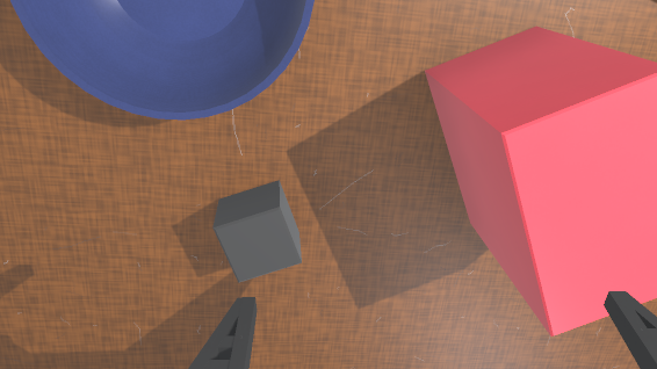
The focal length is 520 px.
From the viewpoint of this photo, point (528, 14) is 23.6cm away.
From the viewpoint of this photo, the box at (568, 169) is 16.6cm away.
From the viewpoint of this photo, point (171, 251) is 26.9cm away.
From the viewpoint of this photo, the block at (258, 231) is 23.3cm away.
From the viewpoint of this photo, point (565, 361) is 32.8cm away.
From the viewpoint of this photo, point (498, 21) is 23.6cm away.
